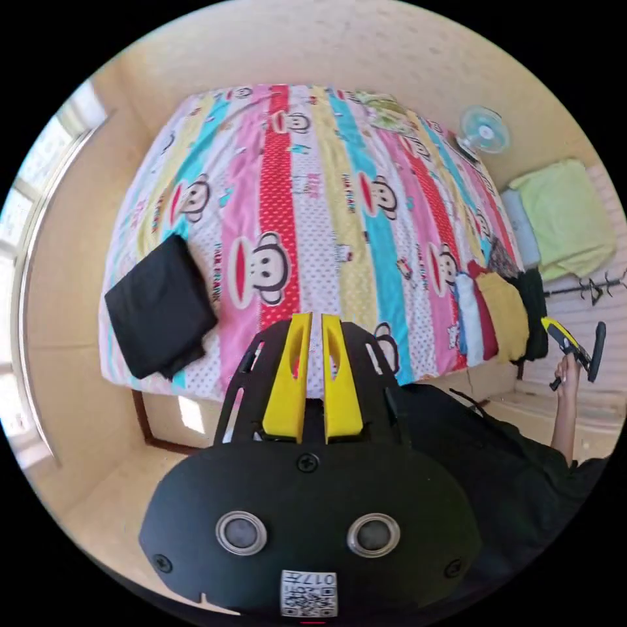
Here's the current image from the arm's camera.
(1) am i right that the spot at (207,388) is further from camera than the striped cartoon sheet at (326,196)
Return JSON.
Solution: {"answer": false}
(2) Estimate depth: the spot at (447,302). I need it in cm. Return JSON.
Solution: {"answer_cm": 56.1}
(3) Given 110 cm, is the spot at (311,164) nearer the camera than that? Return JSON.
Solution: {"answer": true}
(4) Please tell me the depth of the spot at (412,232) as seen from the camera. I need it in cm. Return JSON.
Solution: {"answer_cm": 55.3}
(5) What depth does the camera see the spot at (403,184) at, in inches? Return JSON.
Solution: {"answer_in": 22.1}
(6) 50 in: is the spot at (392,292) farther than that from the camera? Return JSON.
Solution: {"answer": false}
